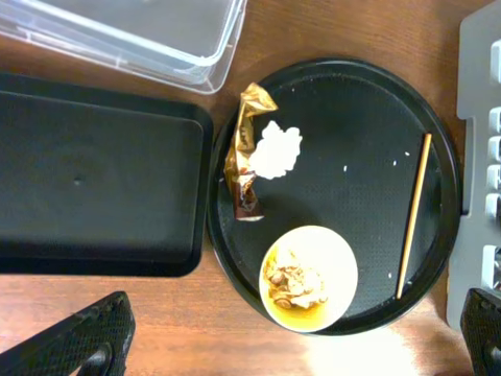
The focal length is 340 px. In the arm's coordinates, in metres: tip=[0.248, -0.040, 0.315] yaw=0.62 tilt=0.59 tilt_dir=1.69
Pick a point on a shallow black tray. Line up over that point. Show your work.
Shallow black tray: at (80, 179)
Going straight down, the gripper lands at: (214, 231)
Offset right in the picture ≈ -0.143 m
Offset up in the picture ≈ 0.056 m
Picture right, in the arm's axes = (cos(yaw), sin(yaw)) = (cos(0.62), sin(0.62)) = (0.814, 0.581)
Picture up, in the arm's axes = (-sin(yaw), cos(yaw)) = (-0.581, 0.814)
Move = offset right × picture right + offset up × picture up = -0.143 × (0.814, 0.581) + 0.056 × (-0.581, 0.814) = (-0.149, -0.037) m
Target = tip + move = (0.248, -0.040) + (-0.149, -0.037) = (0.099, -0.077) m
Length of the move = √((-0.149)² + (-0.037)²) = 0.154 m
Lined up before the move (within 0.02 m)? 0.154 ≥ 0.02, so no
